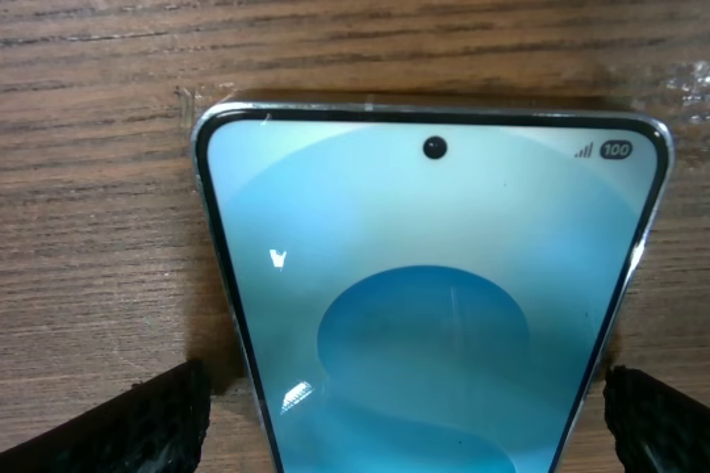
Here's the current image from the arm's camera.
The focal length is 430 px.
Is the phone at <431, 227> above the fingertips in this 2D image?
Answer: Yes.
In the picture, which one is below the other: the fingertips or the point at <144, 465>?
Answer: The point at <144, 465>.
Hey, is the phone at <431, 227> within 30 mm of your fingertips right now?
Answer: No.
